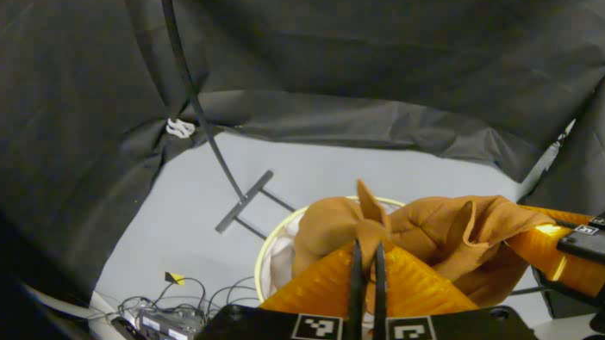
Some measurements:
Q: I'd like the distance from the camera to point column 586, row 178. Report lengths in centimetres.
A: Estimated at 52.7 centimetres.
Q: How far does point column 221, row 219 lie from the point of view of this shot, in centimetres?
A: About 99.0 centimetres.
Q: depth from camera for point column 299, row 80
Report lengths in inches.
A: Point column 299, row 80 sits about 33.7 inches away.
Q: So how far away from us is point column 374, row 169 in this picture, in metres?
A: Somewhere near 1.059 metres.
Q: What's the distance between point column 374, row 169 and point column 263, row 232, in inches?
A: Just about 20.0 inches.
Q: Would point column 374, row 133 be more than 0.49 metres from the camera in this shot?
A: Yes
